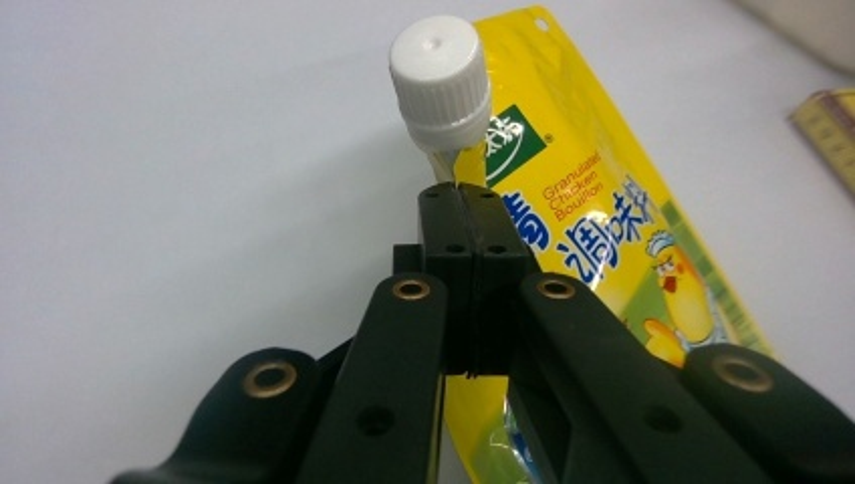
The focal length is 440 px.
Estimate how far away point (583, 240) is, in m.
0.151
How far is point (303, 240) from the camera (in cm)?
20.3
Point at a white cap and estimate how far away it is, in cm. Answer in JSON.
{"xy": [440, 83], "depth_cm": 10.5}
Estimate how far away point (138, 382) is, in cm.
16.2
